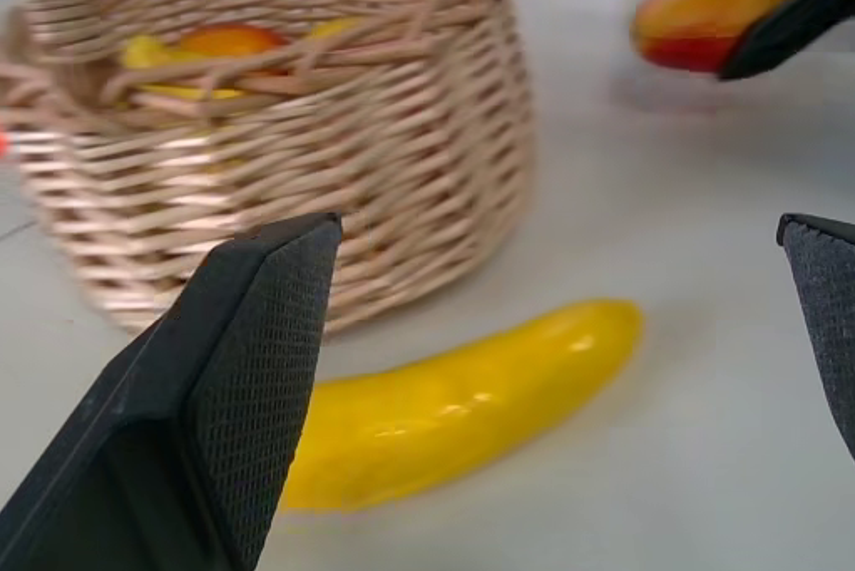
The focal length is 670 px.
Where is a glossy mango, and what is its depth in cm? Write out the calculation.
Location: (389, 436)
Edges: (445, 353), (479, 465)
Apparent span = √((479 - 445)² + (465 - 353)²) = 117 px
True span ≈ 3.2 cm
Depth = focal length · true span / apparent span = 670 · 3.2 / 117 = 18.3 cm
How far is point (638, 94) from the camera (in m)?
0.386
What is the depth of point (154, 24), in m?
0.304
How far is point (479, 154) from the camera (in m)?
0.234
